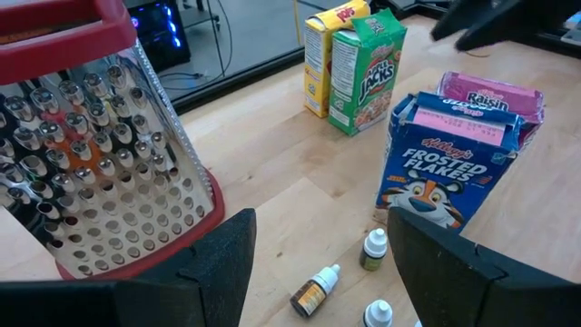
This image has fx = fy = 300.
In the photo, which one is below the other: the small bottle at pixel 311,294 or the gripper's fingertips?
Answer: the small bottle at pixel 311,294
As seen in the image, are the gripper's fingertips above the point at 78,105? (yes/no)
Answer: no
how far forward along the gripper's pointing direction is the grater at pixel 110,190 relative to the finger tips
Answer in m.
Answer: about 0.091 metres
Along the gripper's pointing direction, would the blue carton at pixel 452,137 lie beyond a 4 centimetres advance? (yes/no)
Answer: yes
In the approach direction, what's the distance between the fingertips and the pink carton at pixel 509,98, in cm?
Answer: about 12.2 centimetres
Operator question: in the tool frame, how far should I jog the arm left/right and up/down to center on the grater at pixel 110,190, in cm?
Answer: 13.9 centimetres to the left and 3.1 centimetres down
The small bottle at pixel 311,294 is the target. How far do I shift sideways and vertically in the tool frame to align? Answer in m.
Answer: 0.004 metres to the right and 0.111 metres down
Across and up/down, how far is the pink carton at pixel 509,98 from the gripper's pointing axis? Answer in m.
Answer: 0.149 metres to the right and 0.029 metres up
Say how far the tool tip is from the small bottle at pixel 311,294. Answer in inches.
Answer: about 5.3 inches
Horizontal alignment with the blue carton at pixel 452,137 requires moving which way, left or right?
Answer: right
